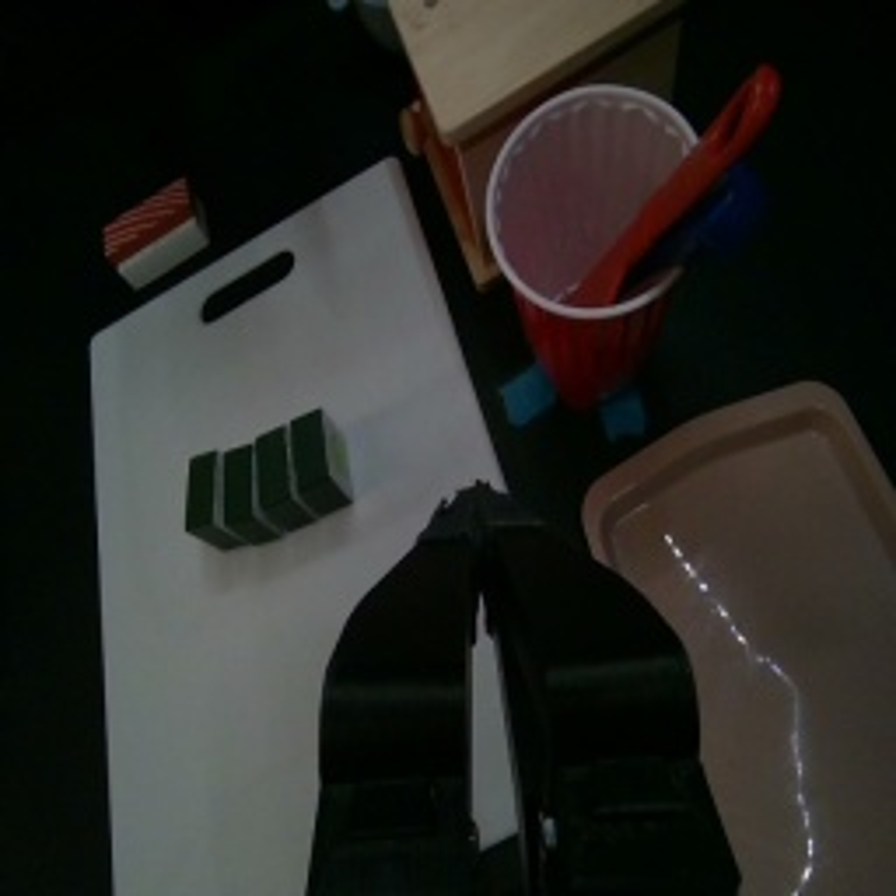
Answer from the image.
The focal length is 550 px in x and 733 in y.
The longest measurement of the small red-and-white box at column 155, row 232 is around 3 in.
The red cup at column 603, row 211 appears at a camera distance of 12 in.
